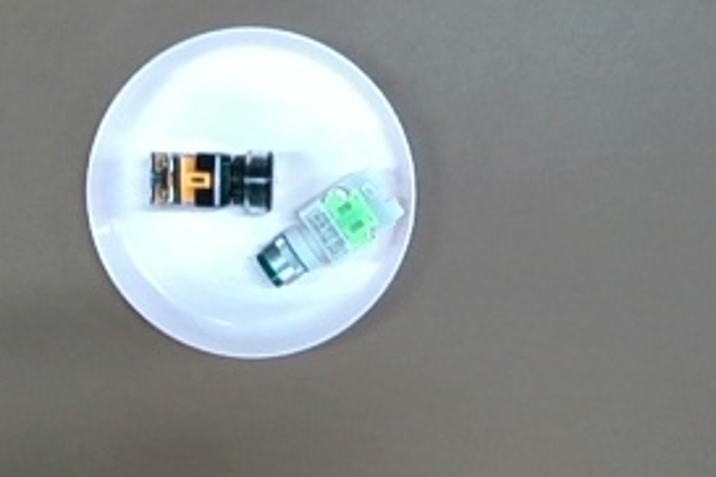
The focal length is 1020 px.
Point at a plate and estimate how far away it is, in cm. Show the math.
Position in the image: (232, 90)
Edge pixels: (177, 339), (324, 46)
Span in the image = √((324 − 177)² + (339 − 46)²) = 328 px
Actual span ≈ 18.5 cm
Distance from the camera = focal length × actual span / span in the image = 1020 × 18.5 / 328 = 57.5 cm
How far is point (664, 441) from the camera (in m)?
0.599
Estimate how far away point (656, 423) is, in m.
0.598
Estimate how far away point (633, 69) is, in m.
0.569
